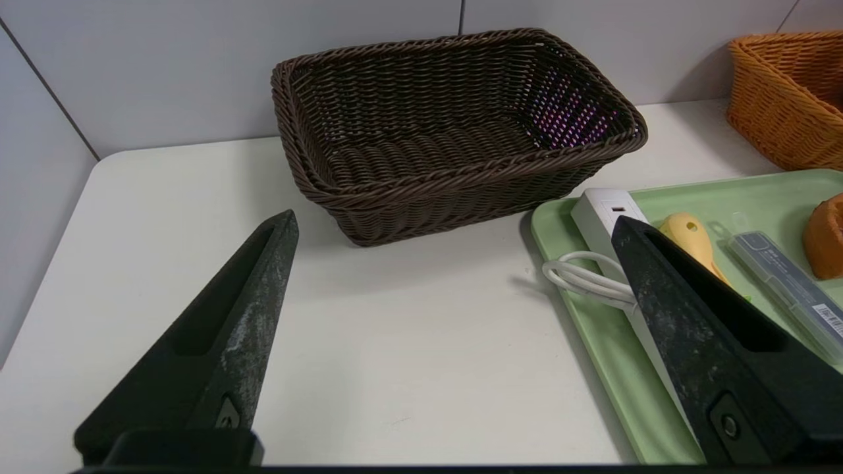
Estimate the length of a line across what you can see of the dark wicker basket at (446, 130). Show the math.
Real size ≈ 18.9 cm
Opposite edges: (443, 38), (481, 220)
Size in the image = √((481 - 443)² + (220 - 38)²) = 186 px
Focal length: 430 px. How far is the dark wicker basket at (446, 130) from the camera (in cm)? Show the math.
Distance from the camera = focal length · real size / size in the image = 430 · 18.9 / 186 = 43.7 cm
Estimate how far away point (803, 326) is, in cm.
34.1
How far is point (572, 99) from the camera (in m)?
0.425
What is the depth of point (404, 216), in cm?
34.7
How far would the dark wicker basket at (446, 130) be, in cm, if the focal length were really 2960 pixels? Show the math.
Distance from the camera = focal length · real size / size in the image = 2960 · 18.9 / 186 = 300.8 cm
